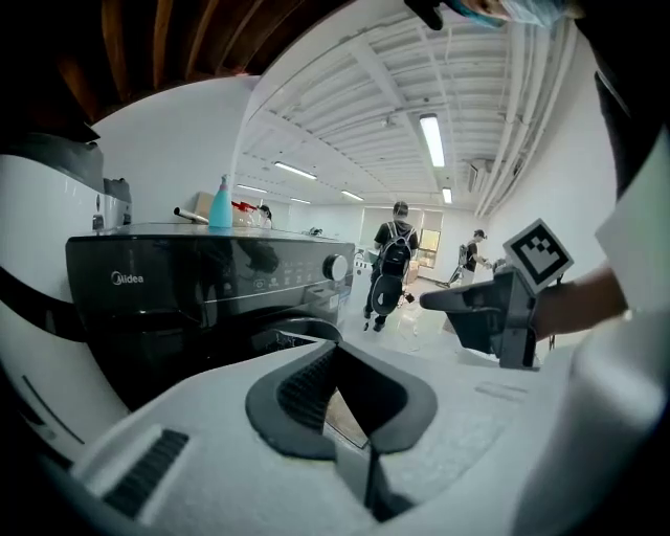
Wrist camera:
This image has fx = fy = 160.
For point (x=312, y=199) versus point (x=472, y=229), the deeper object is point (x=312, y=199).
Taking depth into account, point (x=208, y=157) and point (x=394, y=319) are 3.1 m apart.
The estimated depth of point (x=394, y=319) from the camera is 2.3 m.
The estimated distance from point (x=472, y=229) to point (x=423, y=235) is 1.6 m.
Of point (x=433, y=239) and point (x=208, y=157), the one with the larger depth is point (x=433, y=239).
The depth of point (x=345, y=180) is 4.6 m.
Point (x=423, y=235) is at a depth of 5.1 m.
Measured point to point, point (x=312, y=199) and point (x=433, y=239) are 4.5 m apart.
